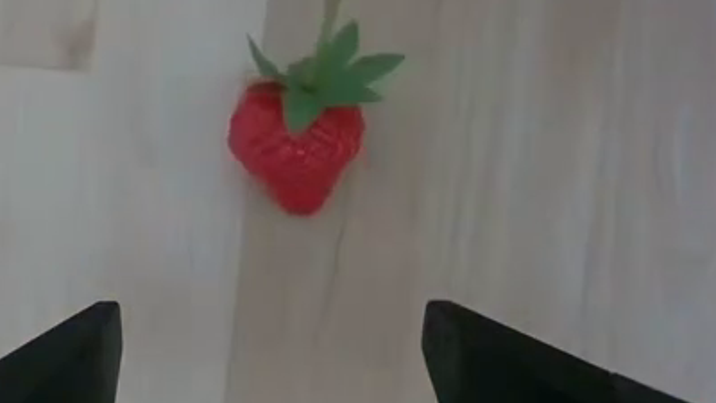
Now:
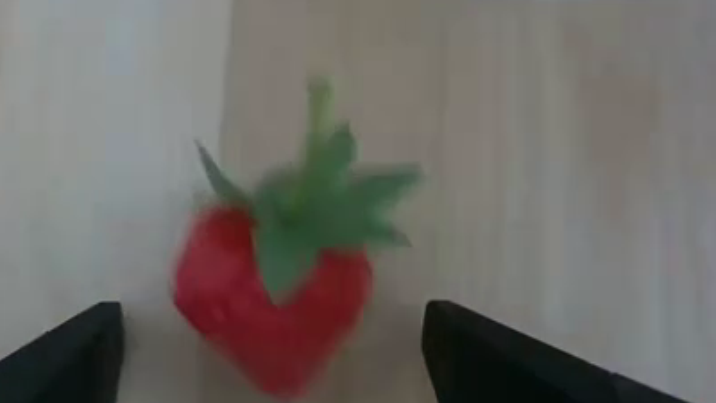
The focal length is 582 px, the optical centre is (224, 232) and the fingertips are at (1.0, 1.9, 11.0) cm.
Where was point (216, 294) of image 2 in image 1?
[255, 137]
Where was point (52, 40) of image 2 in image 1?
out of view
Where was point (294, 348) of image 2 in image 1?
[309, 175]
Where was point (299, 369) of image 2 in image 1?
[308, 189]
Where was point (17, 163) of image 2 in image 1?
[116, 49]
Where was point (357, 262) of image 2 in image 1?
[352, 114]
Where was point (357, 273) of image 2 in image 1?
[352, 122]
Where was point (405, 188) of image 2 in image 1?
[389, 70]
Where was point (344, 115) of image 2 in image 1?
[353, 14]
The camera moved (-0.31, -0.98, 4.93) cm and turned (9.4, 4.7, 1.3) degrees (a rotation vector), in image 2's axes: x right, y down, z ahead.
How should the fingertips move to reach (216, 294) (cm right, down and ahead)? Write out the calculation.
In image 1: (255, 137)
Lens distortion: small
Without the rotation = (255, 137) rotated by (-9.4, -4.7, -1.3) degrees = (206, 233)
Parallax in y = 233 - 294 = -61 px
Pixels from centre = 233 - 232 = 1 px
Depth = (focal length * move down - pixels from centre * move ahead) / parallax = (582 * (-0.98) - 1 * 4.93) / (-61) = (-570.36 - 4.93) / (-61) = -575.29 / (-61) = 9.4 cm
Right of the camera = (x - centre x) * depth / focal length = (216 - 224) * 9.4 / 582 = -0.1 cm
Down from the camera = (y - centre y) * depth / focal length = (294 - 232) * 9.4 / 582 = 1.0 cm
From the fingertips = (right, down, depth) - fingertips = (-0.1, 1.0, 9.4) - (1.0, 1.9, 11.0) = (-1.1, -0.9, -1.6) cm
Would closing now pinch that exact spot? maybe
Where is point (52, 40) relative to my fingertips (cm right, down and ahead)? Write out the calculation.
In image 1: out of view, so can't triangulate
Depth by eye ~ 12.2 cm
Right of the camera = (x - centre x) * depth / focal length = (52 - 224) * 12.2 / 582 = -3.6 cm
Down from the camera = (y - centre y) * depth / focal length = (40 - 232) * 12.2 / 582 = -4.0 cm
From the fingertips = (right, down, depth) - fingertips = (-3.6, -4.0, 12.2) - (1.0, 1.9, 11.0) = (-4.6, -5.9, 1.2) cm
Would closing now pinch that exact spot? no
